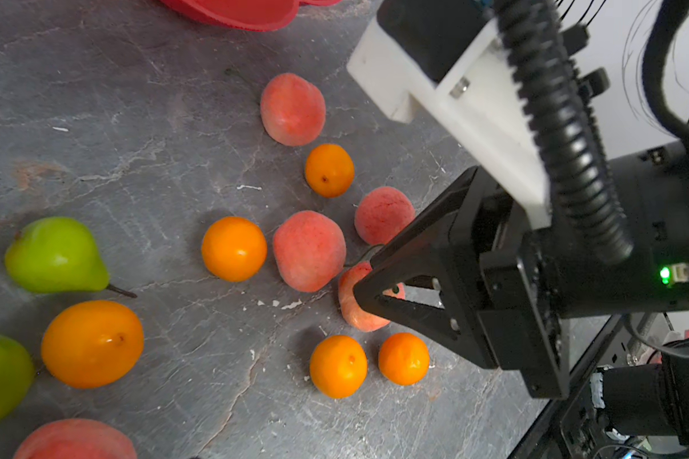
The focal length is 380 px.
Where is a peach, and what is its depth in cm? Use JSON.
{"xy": [308, 241], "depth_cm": 21.2}
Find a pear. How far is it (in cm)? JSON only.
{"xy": [52, 256], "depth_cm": 14.9}
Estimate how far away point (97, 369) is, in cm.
14.8
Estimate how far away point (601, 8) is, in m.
0.581
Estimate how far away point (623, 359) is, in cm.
45.9
